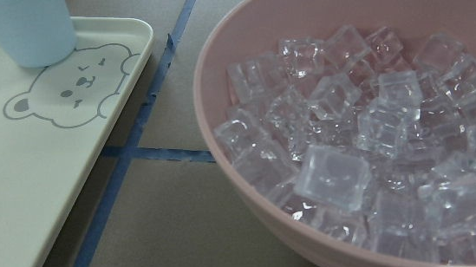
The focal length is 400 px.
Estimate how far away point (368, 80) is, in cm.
25.5
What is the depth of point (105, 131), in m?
0.284
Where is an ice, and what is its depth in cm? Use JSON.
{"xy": [334, 178], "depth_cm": 15.8}
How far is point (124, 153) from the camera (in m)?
0.288
